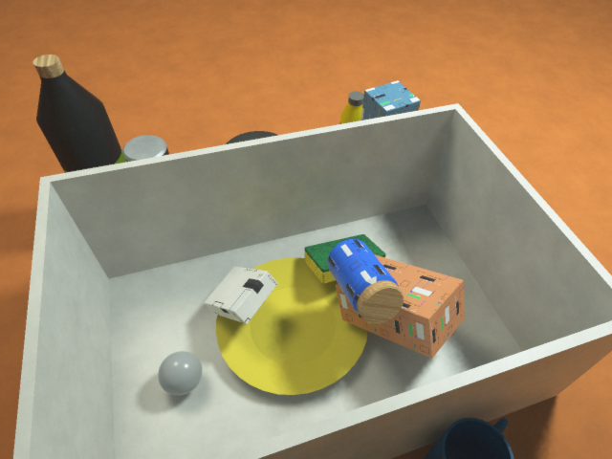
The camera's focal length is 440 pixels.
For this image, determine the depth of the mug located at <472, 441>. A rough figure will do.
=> roughly 21 inches
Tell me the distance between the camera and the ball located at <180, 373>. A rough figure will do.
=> roughly 23 inches
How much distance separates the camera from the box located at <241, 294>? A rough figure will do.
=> roughly 24 inches
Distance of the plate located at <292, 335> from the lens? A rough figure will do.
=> roughly 26 inches
